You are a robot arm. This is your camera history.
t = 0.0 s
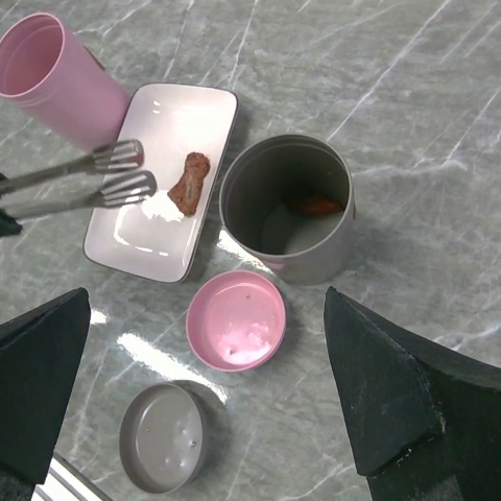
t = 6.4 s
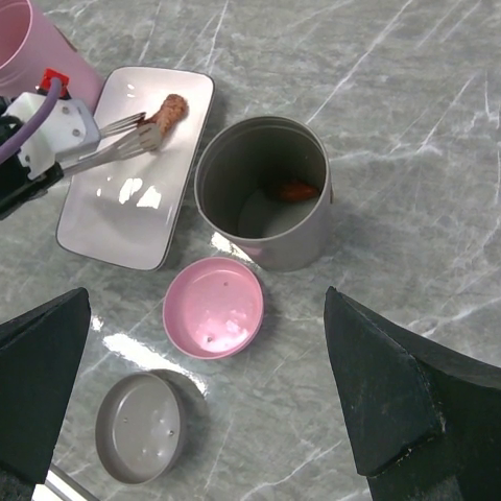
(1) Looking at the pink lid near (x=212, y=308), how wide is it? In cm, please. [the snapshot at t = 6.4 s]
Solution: 11
